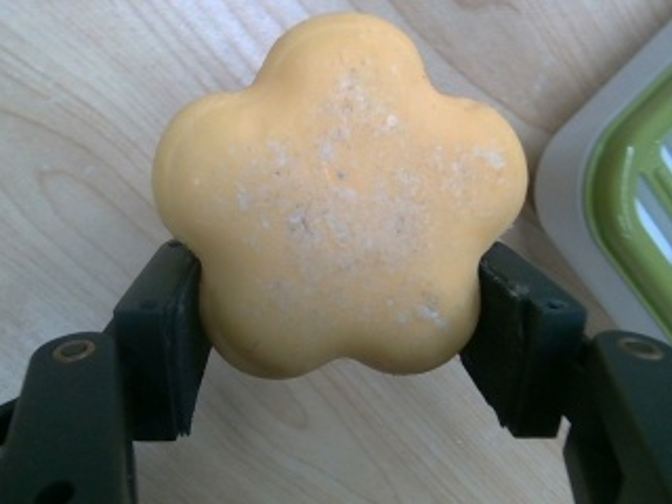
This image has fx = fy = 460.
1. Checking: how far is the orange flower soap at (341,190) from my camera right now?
The estimated depth of the orange flower soap at (341,190) from the camera is 7.0 centimetres.
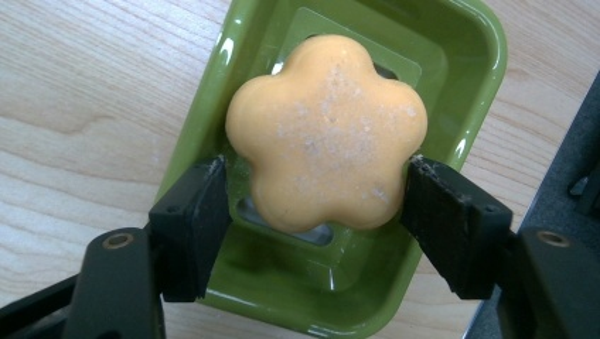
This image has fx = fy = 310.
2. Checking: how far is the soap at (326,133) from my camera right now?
The estimated depth of the soap at (326,133) from the camera is 7.6 centimetres.
